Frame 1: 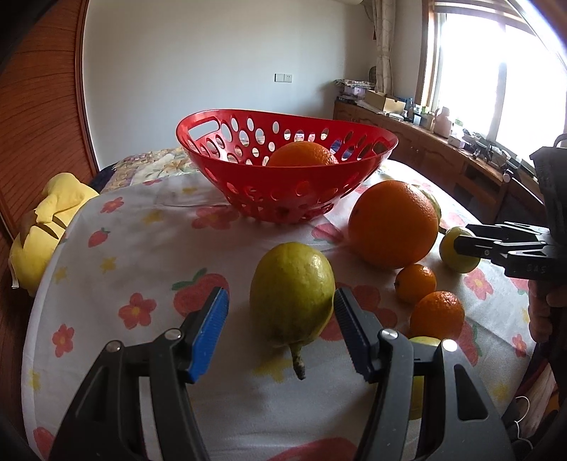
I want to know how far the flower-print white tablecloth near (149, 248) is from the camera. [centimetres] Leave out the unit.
19.5
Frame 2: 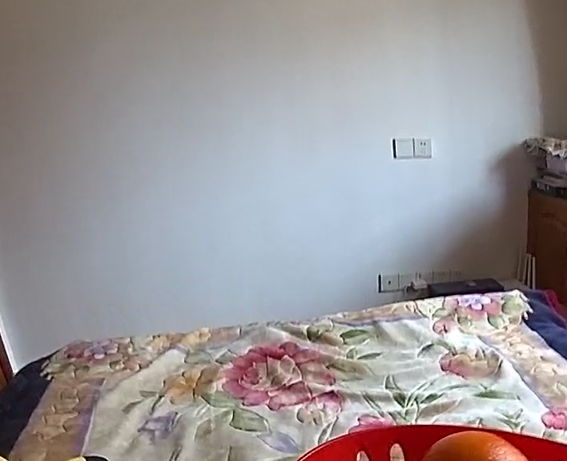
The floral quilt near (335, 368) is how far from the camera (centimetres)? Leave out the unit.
111.4
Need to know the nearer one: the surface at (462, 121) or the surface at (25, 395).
surface at (25, 395)
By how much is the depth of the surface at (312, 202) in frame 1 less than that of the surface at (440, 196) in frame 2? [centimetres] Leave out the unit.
191.5
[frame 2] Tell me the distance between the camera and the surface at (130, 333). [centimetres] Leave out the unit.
209.5
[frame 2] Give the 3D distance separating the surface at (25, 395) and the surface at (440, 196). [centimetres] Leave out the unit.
178.3
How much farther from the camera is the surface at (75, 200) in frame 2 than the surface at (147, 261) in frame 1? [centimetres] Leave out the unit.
176.4
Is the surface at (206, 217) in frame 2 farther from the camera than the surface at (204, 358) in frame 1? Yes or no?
Yes.
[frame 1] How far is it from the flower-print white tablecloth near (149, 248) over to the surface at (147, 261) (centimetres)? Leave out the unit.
1.9
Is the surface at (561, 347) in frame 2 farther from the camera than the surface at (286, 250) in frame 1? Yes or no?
Yes.
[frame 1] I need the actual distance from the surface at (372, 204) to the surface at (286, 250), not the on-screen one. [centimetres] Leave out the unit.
8.5
